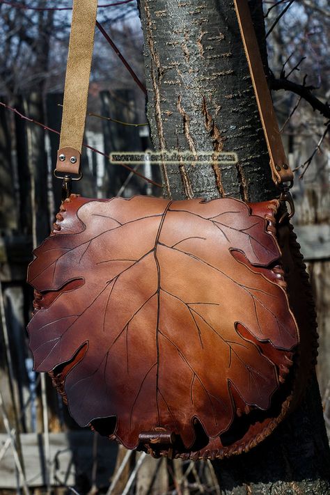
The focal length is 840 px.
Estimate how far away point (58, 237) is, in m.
0.90
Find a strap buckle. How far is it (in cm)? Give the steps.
Pixel: (286, 199)
Endpoints: (284, 182), (289, 219)
Size in pixels = sqrt((289 - 284)^2 + (219 - 182)^2) = 37 px
True size ≈ 3.8 cm
Depth = focal length * true size / size in pixels = 840 * 3.8 / 37 = 86.3 cm
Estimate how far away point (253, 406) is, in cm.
82.8
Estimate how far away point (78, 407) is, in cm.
87.1
